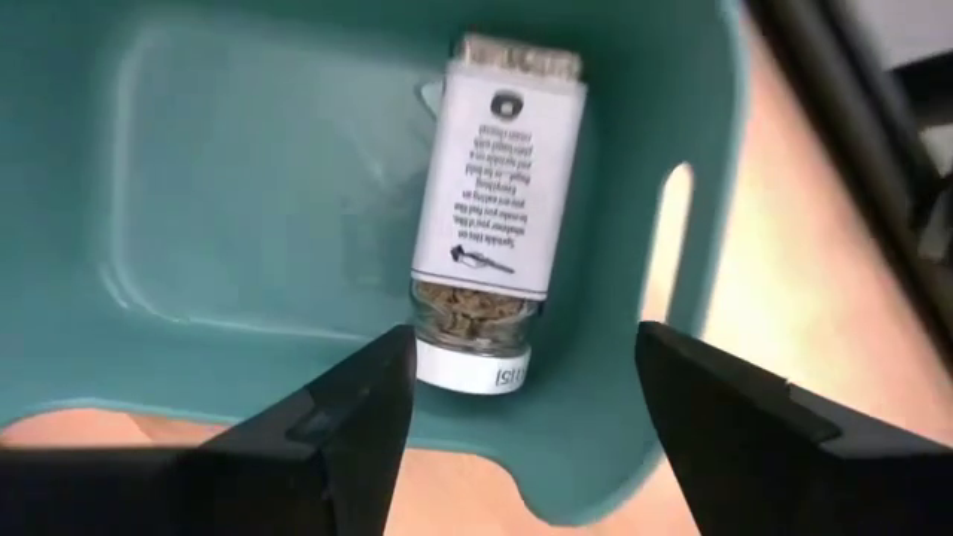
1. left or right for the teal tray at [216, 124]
left
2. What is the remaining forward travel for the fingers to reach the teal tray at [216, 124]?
~0.090 metres
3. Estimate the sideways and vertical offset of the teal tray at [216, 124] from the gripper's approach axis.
left: 0.108 metres, up: 0.043 metres
